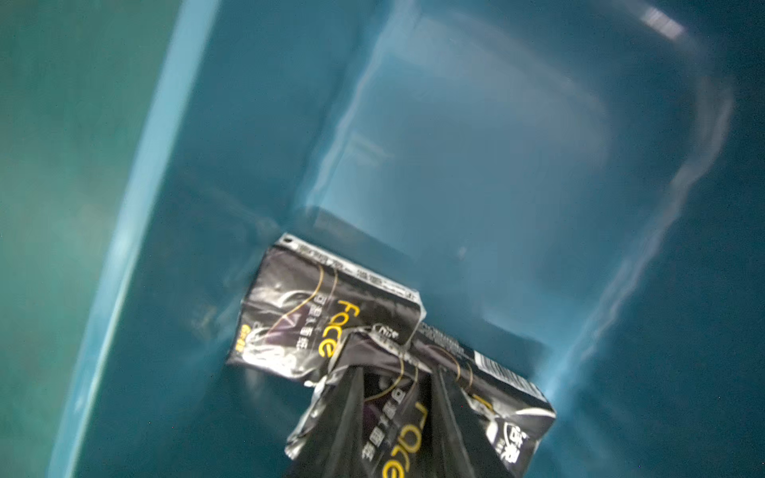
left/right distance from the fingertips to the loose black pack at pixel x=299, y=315 3.3 centimeters left to line up with the loose black pack at pixel x=299, y=315.
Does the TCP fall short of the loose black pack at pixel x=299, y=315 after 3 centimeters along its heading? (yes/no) No.
